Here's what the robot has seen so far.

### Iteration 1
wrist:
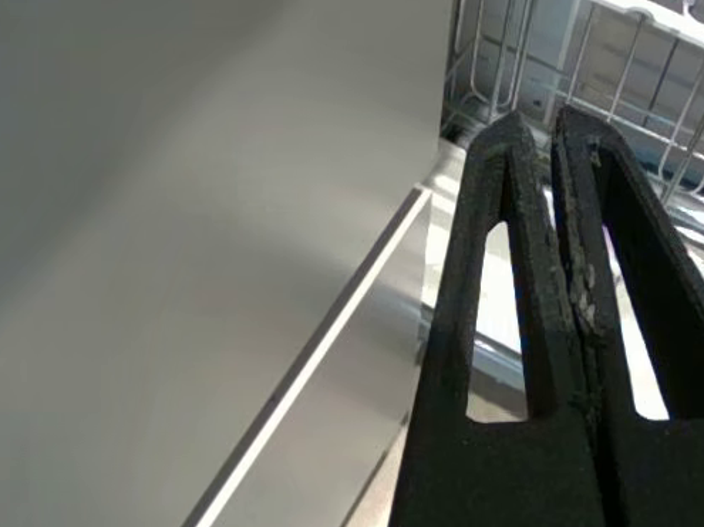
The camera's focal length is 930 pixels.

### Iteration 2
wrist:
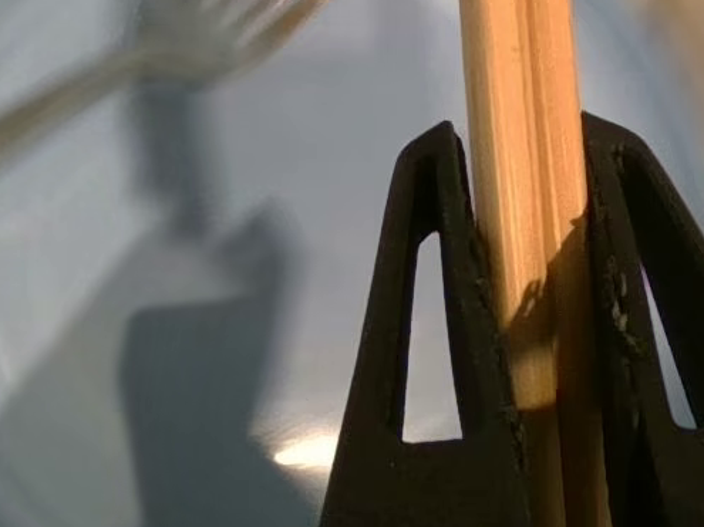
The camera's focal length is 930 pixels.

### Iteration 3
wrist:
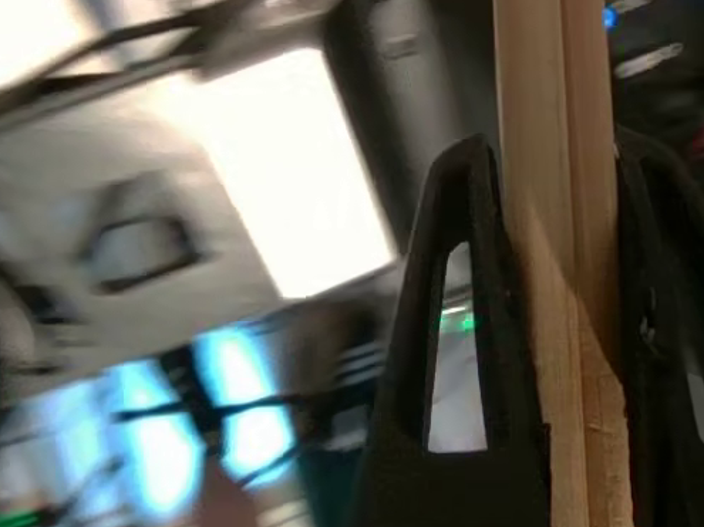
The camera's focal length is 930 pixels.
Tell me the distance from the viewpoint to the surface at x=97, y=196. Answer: 396 mm
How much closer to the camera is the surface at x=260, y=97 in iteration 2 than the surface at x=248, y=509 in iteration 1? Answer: 235 mm
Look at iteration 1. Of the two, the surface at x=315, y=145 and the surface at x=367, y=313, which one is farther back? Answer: the surface at x=367, y=313
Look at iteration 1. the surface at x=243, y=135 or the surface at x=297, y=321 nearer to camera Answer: the surface at x=243, y=135
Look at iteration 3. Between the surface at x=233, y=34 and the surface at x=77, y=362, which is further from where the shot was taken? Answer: the surface at x=77, y=362
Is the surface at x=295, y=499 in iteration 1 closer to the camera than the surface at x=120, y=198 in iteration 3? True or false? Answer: false
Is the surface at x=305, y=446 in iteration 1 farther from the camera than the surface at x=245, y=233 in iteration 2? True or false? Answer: true
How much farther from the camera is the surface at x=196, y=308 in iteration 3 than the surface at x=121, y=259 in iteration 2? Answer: 245 mm
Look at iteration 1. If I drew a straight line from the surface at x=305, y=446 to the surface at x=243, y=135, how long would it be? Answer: 254 mm
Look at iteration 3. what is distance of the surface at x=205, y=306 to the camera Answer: 448 mm
